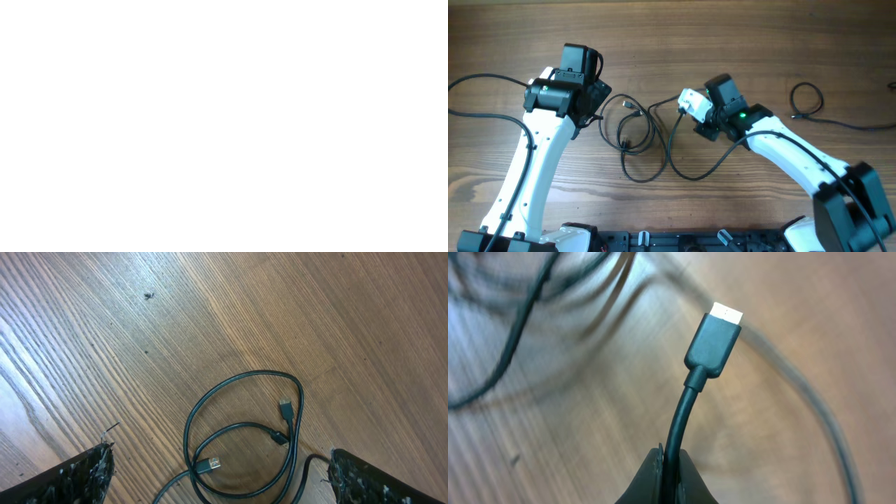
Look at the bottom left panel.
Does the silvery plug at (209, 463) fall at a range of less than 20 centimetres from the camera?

Nope

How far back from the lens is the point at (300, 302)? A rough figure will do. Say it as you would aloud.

Thirty centimetres

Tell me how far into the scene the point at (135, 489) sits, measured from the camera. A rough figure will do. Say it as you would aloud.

Twenty-eight centimetres

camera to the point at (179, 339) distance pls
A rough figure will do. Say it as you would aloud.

Twenty-eight centimetres

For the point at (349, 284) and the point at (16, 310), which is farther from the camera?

The point at (349, 284)

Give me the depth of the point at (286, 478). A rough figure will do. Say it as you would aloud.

Thirty-one centimetres

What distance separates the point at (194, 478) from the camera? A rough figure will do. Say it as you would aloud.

Twenty-nine centimetres

